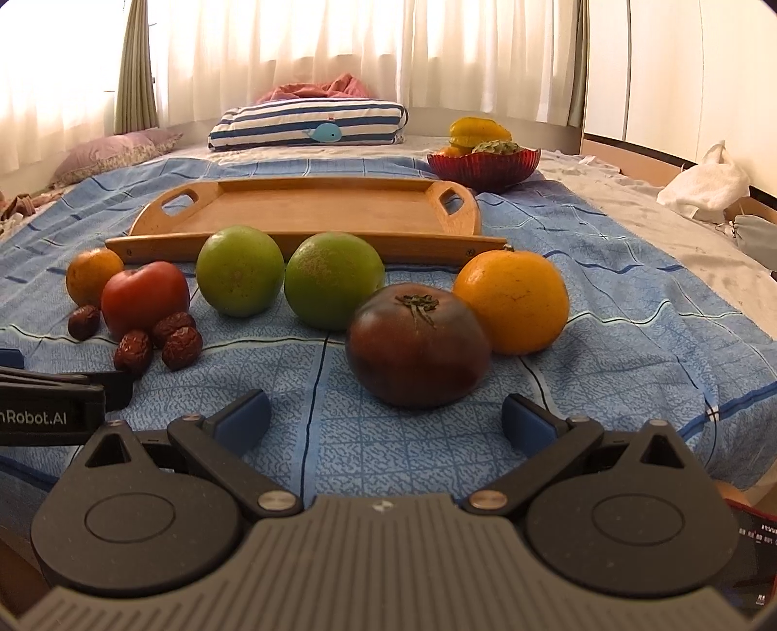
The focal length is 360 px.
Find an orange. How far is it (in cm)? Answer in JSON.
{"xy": [512, 301], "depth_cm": 16.9}
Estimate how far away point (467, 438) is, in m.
0.137
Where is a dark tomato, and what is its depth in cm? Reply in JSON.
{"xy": [417, 352], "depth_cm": 14.1}
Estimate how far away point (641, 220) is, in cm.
50.4
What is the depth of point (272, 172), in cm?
63.0
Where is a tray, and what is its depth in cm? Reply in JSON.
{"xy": [311, 214], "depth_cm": 39.0}
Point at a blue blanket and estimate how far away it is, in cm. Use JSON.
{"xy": [607, 350], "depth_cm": 17.9}
